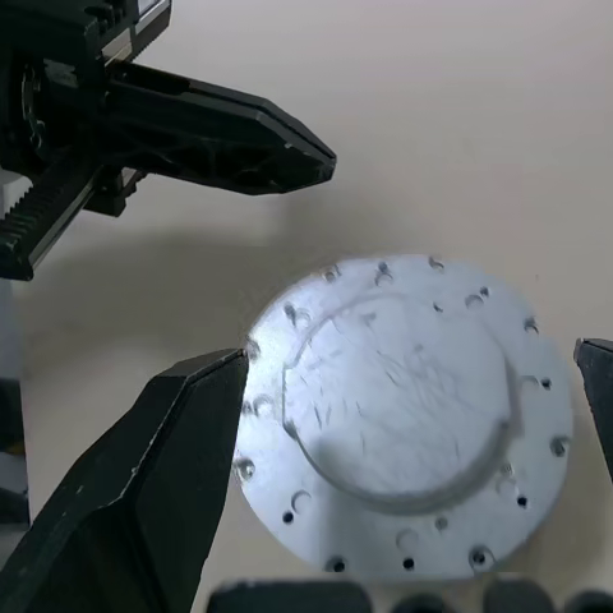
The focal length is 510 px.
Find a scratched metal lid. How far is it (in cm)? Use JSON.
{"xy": [406, 428], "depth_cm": 11.2}
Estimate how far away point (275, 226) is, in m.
0.225
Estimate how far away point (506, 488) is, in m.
0.122
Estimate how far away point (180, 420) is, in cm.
7.0
